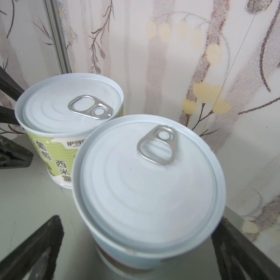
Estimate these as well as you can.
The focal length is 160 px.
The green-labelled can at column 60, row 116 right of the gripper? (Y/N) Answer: N.
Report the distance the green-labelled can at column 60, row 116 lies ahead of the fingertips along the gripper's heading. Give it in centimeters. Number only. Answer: 4.1
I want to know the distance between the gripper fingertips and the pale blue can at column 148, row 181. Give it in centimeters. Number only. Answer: 3.4
